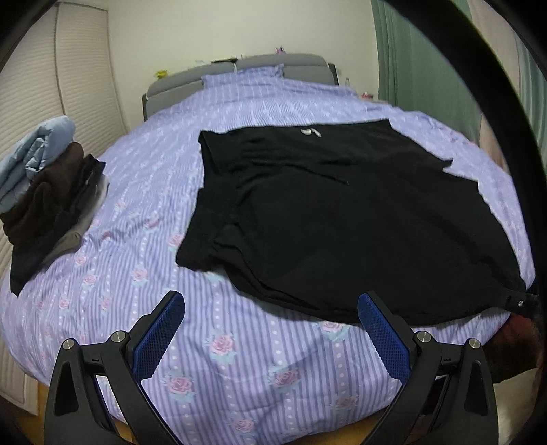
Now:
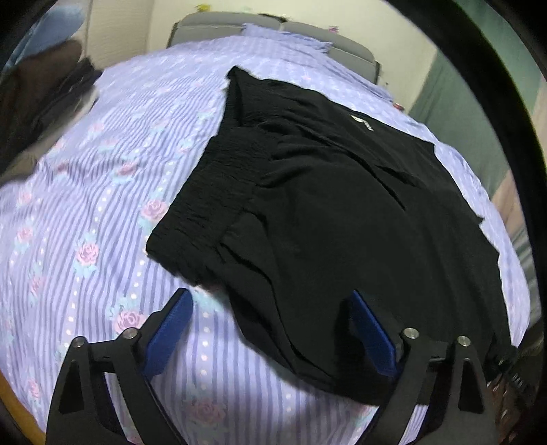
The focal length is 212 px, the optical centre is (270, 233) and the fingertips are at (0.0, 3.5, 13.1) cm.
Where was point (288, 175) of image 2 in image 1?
[247, 194]
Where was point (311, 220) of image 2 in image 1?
[263, 214]
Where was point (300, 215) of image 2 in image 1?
[256, 214]
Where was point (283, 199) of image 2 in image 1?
[247, 209]
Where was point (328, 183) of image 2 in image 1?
[271, 190]
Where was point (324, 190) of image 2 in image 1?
[269, 195]
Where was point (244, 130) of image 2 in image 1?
[218, 177]
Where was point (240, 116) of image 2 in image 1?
[214, 168]
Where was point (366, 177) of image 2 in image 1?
[305, 176]
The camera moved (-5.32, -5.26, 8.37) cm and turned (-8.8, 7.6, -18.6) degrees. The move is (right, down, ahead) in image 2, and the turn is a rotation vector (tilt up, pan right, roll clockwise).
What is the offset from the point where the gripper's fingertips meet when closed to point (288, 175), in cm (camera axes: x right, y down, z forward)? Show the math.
Same point in image 1: (247, 194)
Lens distortion: small
Corrected for the turn = (247, 194) rotated by (8.8, -7.6, 18.6) degrees = (237, 148)
Disparity in x = 237 - 288 = -51 px
Pixels from centre = 237 - 270 = -33 px
Depth = (focal length * move right - pixels from centre * move ahead) / disparity = (212 * (-5.32) - (-33) * 8.37) / (-51) = (-1127.84 - (-276.21)) / (-51) = -851.63 / (-51) = 16.7 cm
Right of the camera = (x - centre x) * depth / focal length = (288 - 270) * 16.7 / 212 = 1.4 cm
Down from the camera = (y - centre y) * depth / focal length = (175 - 233) * 16.7 / 212 = -4.6 cm
Offset = (right, down, depth) - fingertips = (1.4, -4.6, 16.7) - (0.0, 3.5, 13.1) = (1.4, -8.1, 3.6) cm
Is that point where the fingertips would close? no
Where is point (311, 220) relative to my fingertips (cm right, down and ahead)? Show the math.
Same point in image 1: (263, 214)
Lens distortion: small
Corrected for the turn = (263, 214) rotated by (8.8, -7.6, 18.6) degrees = (247, 175)
Disparity in x = 247 - 311 = -64 px
Pixels from centre = 247 - 270 = -23 px
Depth = (focal length * move right - pixels from centre * move ahead) / disparity = (212 * (-5.32) - (-23) * 8.37) / (-64) = (-1127.84 - (-192.51)) / (-64) = -935.33 / (-64) = 14.6 cm
Right of the camera = (x - centre x) * depth / focal length = (311 - 270) * 14.6 / 212 = 2.8 cm
Down from the camera = (y - centre y) * depth / focal length = (220 - 233) * 14.6 / 212 = -0.9 cm
Offset = (right, down, depth) - fingertips = (2.8, -0.9, 14.6) - (0.0, 3.5, 13.1) = (2.8, -4.4, 1.5) cm
Is that point where the fingertips would close? no
